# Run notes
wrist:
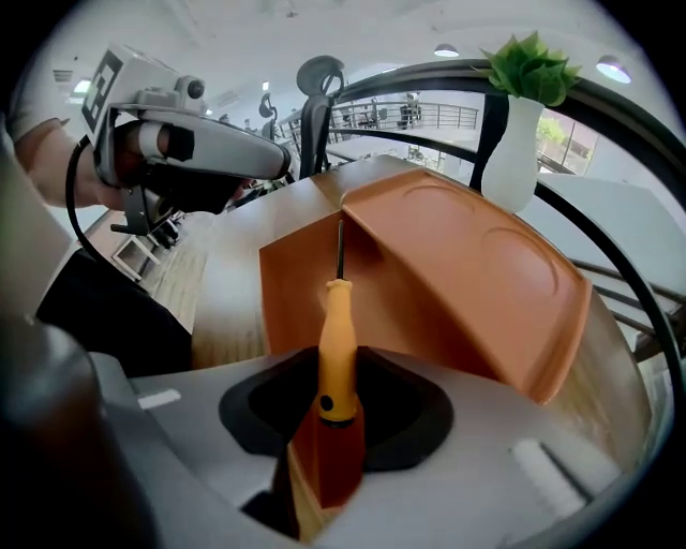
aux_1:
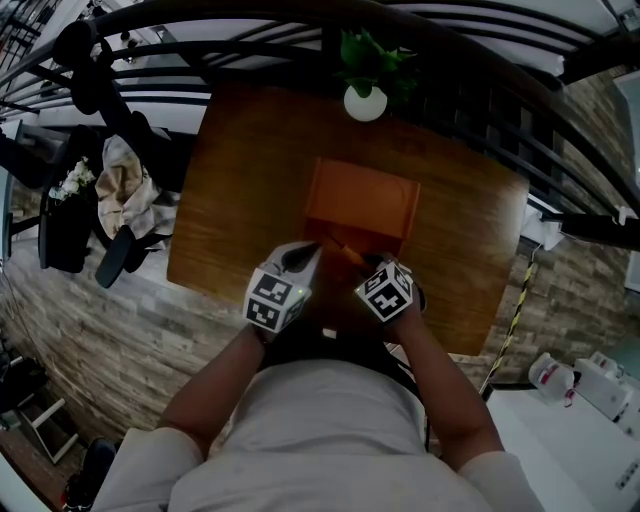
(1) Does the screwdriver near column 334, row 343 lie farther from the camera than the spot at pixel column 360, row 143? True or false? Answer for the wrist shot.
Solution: False.
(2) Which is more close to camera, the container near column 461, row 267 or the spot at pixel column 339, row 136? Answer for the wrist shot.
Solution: The container near column 461, row 267.
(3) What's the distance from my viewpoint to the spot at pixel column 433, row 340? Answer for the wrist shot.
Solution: 0.141 metres.
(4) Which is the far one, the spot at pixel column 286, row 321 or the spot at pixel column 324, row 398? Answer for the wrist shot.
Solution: The spot at pixel column 286, row 321.
